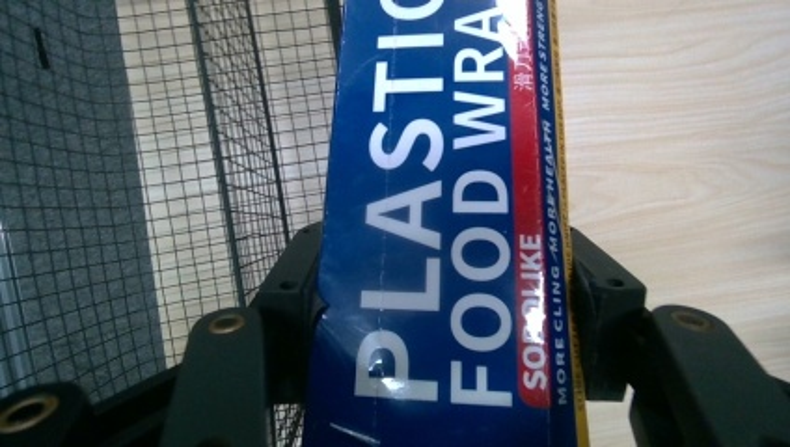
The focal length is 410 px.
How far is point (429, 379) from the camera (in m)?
0.072
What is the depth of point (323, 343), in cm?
7.7
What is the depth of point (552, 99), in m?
0.084
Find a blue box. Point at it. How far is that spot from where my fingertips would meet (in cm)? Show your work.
Where the fingertips would meet: at (429, 250), depth ~ 11.4 cm
Blue box: at (448, 231), depth ~ 7.9 cm
Forward = object depth - fingertip depth = 7.9 - 11.4 = -3.5 cm
Right of the fingertips ~ 0.1 cm
Down from the fingertips ~ -0.6 cm
Straight-line distance = sqrt(forward**2 + right**2 + down**2) = sqrt((-3.5)**2 + 0.1**2 + (-0.6)**2) = 3.6 cm
